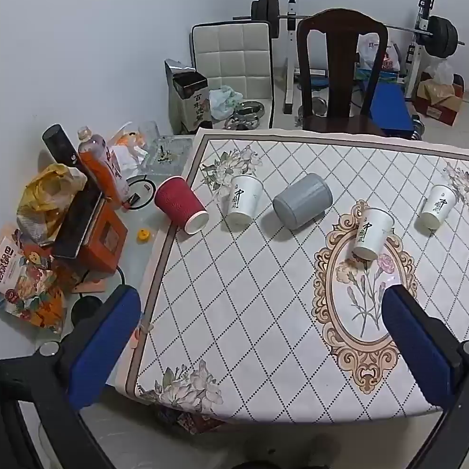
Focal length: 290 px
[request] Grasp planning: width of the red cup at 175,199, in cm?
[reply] It measures about 7.5 centimeters.
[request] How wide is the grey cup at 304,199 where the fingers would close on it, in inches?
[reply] It's about 3.1 inches across.
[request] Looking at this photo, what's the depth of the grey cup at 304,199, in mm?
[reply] It's about 572 millimeters away.
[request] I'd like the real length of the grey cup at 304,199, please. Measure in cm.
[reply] Probably 12.0 centimeters.
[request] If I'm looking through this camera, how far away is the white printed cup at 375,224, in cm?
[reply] 53.9 centimeters.
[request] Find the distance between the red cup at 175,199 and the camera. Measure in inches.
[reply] Around 23.3 inches.
